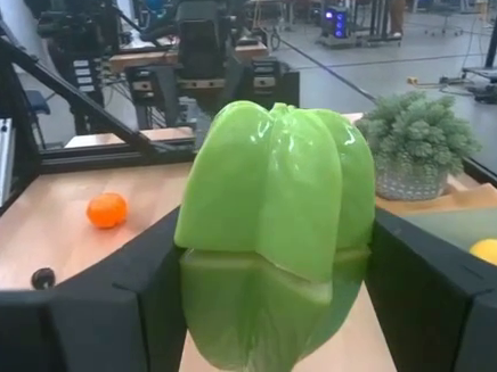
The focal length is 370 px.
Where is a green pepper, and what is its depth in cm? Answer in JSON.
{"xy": [274, 230], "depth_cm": 7.8}
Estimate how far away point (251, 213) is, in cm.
8.0
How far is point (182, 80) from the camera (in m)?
0.43
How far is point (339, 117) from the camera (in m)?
0.09
